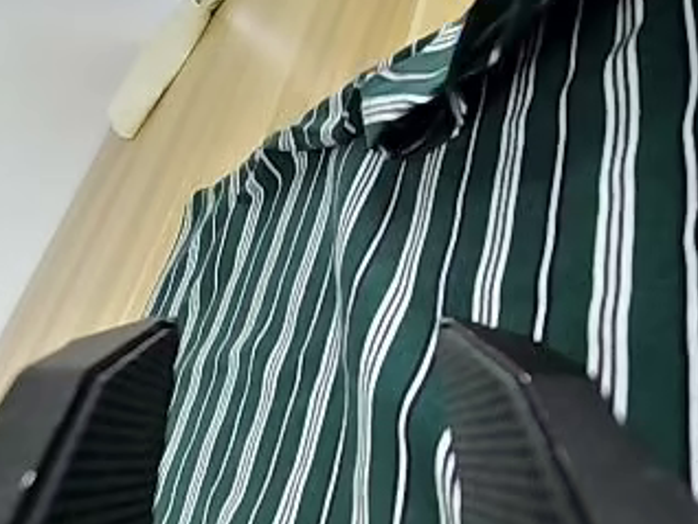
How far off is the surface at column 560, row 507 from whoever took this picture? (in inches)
2.5 inches
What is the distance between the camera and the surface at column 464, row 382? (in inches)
3.6 inches
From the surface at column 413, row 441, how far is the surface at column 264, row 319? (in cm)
13.0 centimeters
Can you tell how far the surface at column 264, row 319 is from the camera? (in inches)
12.2 inches
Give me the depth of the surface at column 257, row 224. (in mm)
362 millimeters
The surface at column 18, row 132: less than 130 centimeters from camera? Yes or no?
Yes
